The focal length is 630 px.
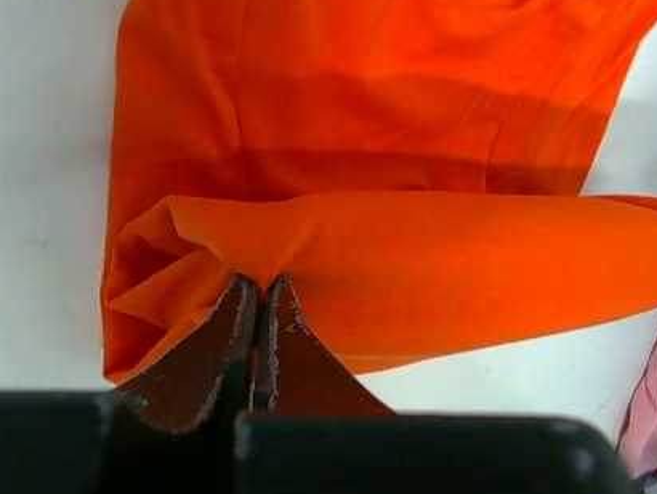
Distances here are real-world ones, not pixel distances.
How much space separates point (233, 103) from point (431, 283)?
0.305 ft

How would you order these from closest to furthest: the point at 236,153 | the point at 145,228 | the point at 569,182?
1. the point at 145,228
2. the point at 236,153
3. the point at 569,182

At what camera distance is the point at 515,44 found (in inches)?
10.89

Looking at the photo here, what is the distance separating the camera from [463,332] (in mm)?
189

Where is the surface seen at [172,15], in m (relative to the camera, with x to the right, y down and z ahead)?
(-0.048, -0.071, 0.186)

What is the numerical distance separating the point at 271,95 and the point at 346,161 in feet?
0.156

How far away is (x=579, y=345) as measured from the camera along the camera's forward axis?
45.3 cm

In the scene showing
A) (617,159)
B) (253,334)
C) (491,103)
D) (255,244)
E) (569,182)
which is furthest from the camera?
(617,159)

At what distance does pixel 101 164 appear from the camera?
200 millimetres

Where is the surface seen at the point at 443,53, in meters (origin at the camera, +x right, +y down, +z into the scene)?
(0.047, -0.079, 0.257)

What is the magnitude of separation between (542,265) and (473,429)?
18.0cm

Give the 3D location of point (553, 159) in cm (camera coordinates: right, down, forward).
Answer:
(11.6, -4.5, 32.8)

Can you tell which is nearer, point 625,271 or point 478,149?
point 625,271

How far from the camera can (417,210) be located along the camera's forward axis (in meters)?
0.180

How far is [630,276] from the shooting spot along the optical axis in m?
0.236

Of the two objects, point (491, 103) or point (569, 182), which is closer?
point (491, 103)

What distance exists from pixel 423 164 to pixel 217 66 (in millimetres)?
111

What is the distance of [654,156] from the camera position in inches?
15.70

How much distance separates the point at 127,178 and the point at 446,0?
0.140m

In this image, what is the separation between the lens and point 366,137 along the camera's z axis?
253mm

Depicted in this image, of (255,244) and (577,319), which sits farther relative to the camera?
(577,319)

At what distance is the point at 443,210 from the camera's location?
186mm

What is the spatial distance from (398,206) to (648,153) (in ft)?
0.921
